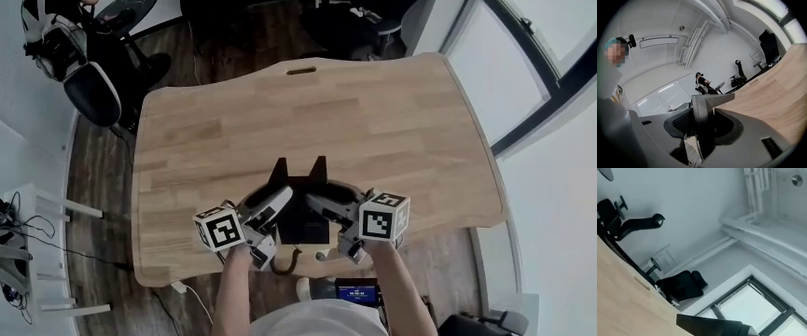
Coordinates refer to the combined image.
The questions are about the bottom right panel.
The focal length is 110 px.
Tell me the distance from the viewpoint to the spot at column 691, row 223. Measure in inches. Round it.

90 in

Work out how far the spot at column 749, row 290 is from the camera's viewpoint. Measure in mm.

1686 mm

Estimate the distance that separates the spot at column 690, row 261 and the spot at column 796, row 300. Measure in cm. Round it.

189 cm

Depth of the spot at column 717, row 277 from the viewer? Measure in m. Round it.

1.82 m

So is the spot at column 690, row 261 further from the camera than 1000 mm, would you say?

yep

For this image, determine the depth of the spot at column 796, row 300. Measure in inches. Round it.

37 in

